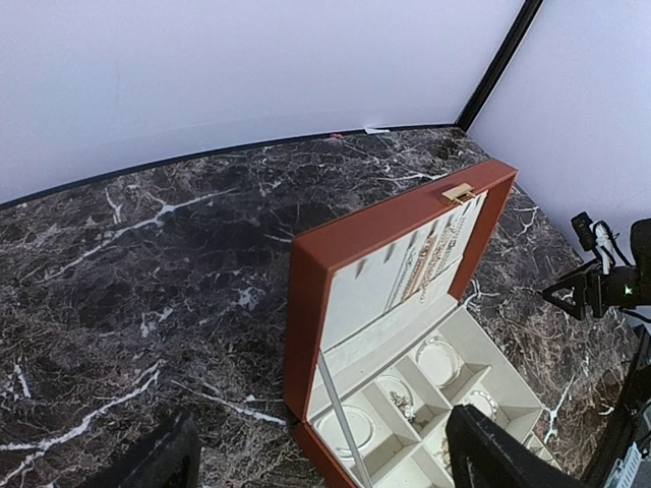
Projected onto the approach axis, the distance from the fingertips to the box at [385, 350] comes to 19 cm.
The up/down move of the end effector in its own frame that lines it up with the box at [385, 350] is 13 cm down.
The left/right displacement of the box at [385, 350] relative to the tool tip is 6 cm right.
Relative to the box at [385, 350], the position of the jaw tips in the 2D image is lower.
